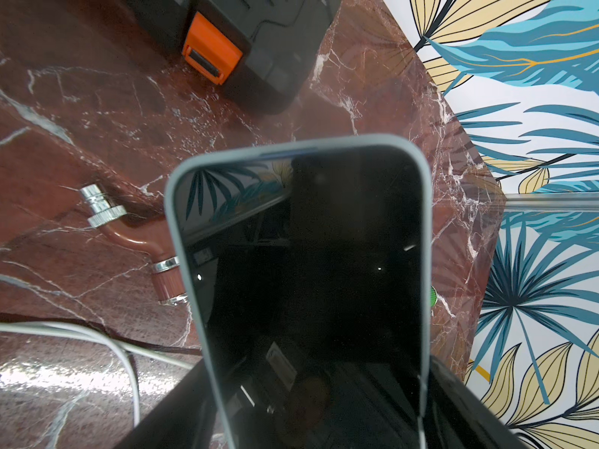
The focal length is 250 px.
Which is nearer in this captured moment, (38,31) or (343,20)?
(38,31)

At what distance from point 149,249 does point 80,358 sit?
0.315 feet

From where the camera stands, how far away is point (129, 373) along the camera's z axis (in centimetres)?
22.8

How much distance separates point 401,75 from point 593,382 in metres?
0.681

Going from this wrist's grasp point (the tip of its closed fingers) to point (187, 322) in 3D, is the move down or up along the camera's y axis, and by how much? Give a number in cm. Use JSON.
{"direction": "down", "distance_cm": 3.9}

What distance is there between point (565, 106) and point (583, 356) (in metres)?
0.481

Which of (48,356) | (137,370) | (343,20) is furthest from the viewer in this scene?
(343,20)

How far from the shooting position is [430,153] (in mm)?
451

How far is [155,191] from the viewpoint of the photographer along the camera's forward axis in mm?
232

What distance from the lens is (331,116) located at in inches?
12.89

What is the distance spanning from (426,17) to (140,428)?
1.722ft

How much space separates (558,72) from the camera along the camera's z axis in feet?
1.199

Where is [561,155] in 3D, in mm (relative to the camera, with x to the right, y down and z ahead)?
(563, -139, 497)

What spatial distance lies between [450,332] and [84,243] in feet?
2.082

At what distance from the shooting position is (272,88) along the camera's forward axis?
0.691 feet

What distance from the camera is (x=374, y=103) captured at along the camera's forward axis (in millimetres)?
367

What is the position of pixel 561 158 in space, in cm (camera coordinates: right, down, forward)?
(57.1, -13.4, 50.5)

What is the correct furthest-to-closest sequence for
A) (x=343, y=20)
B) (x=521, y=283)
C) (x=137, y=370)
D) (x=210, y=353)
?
(x=521, y=283), (x=343, y=20), (x=137, y=370), (x=210, y=353)

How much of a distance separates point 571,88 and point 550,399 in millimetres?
584

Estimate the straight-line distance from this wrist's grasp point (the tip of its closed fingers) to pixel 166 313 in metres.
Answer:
0.197

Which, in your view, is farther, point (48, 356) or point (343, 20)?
point (343, 20)

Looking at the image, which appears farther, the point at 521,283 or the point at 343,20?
the point at 521,283

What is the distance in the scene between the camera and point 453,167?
49.7 centimetres

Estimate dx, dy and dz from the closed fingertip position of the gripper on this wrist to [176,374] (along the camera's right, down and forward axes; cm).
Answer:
(-12.3, 8.4, 15.4)

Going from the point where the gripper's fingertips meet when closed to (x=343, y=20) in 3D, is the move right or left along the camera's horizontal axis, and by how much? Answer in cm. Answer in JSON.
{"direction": "right", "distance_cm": 5.2}

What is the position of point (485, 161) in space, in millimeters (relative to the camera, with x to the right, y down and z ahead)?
(473, -149, 605)

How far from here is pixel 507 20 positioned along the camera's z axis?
0.336 m
